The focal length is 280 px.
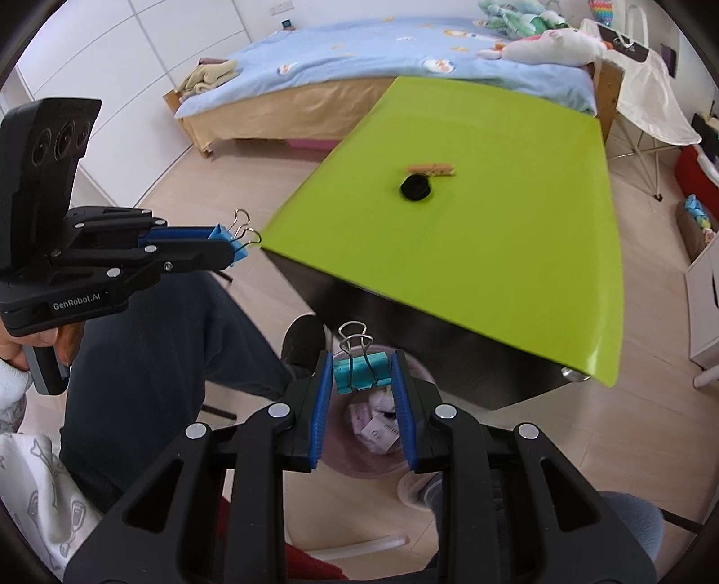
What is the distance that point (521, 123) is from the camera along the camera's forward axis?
0.367 metres

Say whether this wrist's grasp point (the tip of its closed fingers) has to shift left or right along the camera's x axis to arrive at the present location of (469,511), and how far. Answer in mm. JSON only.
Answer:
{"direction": "right", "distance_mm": 22}

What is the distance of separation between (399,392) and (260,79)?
111.4 cm

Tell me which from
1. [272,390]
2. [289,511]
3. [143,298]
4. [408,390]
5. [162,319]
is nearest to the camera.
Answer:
[408,390]

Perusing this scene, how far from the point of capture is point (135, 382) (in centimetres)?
17.4

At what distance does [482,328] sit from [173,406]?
1.029 feet

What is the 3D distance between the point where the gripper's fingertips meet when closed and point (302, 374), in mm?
451

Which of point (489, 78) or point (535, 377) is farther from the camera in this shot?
point (489, 78)

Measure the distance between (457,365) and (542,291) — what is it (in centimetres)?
16.0

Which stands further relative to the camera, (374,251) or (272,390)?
(272,390)

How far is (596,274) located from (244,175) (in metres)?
1.367

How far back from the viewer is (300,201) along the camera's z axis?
0.364 metres

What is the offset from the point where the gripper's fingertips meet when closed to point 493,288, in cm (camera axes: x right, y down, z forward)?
(12.8, -3.9, 11.5)

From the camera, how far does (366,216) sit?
12.68 inches

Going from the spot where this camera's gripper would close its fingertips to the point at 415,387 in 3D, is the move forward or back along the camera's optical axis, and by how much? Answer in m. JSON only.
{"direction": "back", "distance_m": 0.037}

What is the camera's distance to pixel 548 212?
0.894 feet

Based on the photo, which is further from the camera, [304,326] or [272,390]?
[304,326]

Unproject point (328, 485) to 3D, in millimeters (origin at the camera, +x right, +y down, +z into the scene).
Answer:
(-69, 437, 507)

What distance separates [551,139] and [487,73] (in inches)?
10.88

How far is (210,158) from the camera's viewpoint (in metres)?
1.419

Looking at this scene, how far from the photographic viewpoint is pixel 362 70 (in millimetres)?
593

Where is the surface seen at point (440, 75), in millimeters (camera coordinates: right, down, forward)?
(199, -528, 503)

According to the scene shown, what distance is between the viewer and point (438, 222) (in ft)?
0.969

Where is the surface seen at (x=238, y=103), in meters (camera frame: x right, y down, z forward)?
(-0.505, -0.786, 0.883)

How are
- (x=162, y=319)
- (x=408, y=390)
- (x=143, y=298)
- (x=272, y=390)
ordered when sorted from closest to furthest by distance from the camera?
(x=408, y=390)
(x=143, y=298)
(x=162, y=319)
(x=272, y=390)

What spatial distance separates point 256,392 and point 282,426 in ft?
1.286

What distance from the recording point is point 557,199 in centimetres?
27.9
